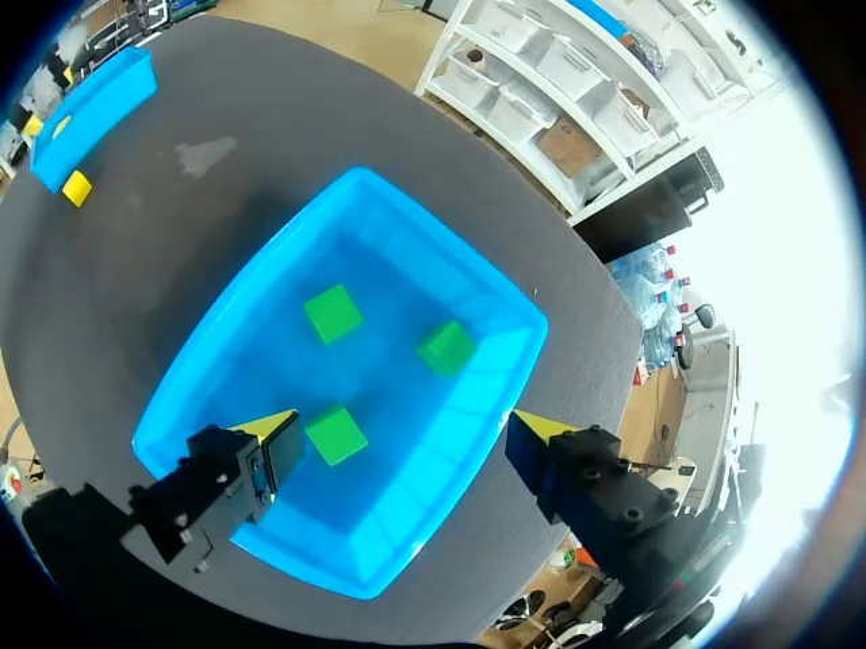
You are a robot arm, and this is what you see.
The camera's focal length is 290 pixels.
Query: The green cube near (332, 311) less wide than 17 millimetres?
Result: no
